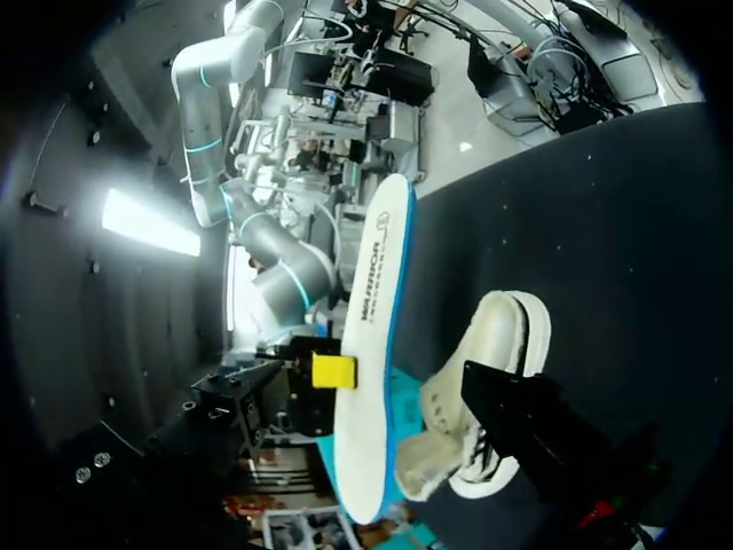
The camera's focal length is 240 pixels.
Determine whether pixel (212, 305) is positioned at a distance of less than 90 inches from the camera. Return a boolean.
false
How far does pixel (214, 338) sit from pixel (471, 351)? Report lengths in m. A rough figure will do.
5.81 meters
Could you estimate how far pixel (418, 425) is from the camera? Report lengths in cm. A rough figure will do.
38 centimeters
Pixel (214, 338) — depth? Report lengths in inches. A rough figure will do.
179 inches
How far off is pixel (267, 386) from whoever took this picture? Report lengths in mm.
81 millimeters
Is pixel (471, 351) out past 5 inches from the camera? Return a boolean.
true
